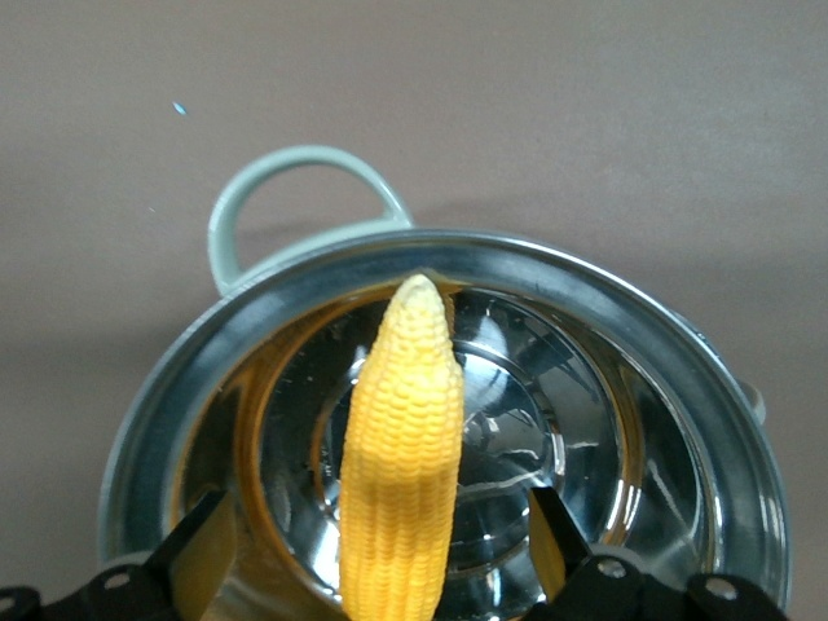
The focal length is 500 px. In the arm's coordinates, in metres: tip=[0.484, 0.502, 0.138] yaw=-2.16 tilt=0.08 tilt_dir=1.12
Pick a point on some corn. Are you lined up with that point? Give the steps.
Corn: pixel (401, 440)
Where the gripper would land: (385, 488)
Gap right in the picture ≈ 0.006 m
Gap up in the picture ≈ 0.018 m
Picture right, in the arm's axes = (cos(yaw), sin(yaw)) = (cos(-2.16), sin(-2.16)) = (-0.556, -0.831)
Picture up, in the arm's axes = (-sin(yaw), cos(yaw)) = (0.831, -0.556)
Move = gap right × picture right + gap up × picture up = 0.006 × (-0.556, -0.831) + 0.018 × (0.831, -0.556) = (0.012, -0.015) m
Goal = tip + move = (0.484, 0.502) + (0.012, -0.015) = (0.496, 0.487) m
Distance to move = √(0.012² + (-0.015)²) = 0.019 m
Lined up (within 0.02 m)? 0.019 < 0.02, so yes
